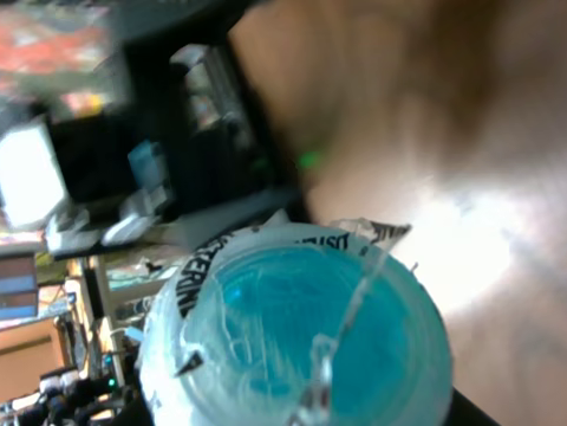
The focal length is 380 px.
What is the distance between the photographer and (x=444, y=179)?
0.29 meters

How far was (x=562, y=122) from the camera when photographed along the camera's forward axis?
0.23 m

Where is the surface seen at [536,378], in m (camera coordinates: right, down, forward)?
(0.170, 0.110, 0.257)

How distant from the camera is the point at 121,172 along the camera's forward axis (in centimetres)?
21.1

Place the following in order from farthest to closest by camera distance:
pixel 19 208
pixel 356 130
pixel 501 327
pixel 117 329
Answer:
pixel 117 329, pixel 356 130, pixel 501 327, pixel 19 208

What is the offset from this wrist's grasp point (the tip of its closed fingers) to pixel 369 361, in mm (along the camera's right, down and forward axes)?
(15, -11, -34)

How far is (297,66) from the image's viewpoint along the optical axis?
0.41 meters

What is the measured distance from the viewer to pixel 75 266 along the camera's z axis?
5.161 ft

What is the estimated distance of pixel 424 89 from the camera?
29.5 centimetres

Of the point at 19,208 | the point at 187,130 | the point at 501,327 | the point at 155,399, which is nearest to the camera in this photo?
the point at 155,399

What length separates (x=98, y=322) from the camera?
135.0cm

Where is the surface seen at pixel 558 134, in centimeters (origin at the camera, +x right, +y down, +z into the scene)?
(16.4, -4.7, 22.9)

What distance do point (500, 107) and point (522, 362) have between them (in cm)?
17.4

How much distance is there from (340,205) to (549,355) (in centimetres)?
20.4

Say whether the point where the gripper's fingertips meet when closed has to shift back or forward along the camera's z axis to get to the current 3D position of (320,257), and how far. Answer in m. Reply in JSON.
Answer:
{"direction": "back", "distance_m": 0.022}

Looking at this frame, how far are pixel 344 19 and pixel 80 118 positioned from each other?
259 millimetres

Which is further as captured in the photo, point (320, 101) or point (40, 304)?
point (40, 304)

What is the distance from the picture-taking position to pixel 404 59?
12.02 inches

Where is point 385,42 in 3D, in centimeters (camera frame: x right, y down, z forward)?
(8.5, -14.1, 31.6)

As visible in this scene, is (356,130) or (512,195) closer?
(512,195)

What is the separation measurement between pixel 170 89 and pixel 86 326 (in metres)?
1.42

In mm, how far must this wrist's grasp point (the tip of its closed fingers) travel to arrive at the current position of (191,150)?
167

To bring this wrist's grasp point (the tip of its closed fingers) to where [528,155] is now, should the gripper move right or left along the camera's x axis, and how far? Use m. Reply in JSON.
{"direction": "right", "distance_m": 0.157}

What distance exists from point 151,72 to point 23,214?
0.10m

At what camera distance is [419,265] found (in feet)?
1.05

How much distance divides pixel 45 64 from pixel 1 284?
1.04 meters

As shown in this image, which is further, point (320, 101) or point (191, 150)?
point (320, 101)
